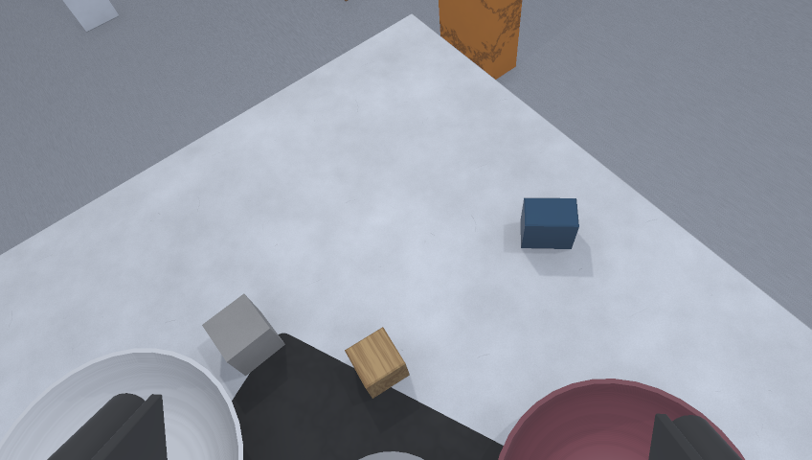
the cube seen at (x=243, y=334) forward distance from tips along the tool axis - 23.6 centimetres
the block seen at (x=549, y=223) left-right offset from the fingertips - Right 9.8 centimetres
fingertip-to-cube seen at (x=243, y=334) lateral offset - Left 11.7 centimetres
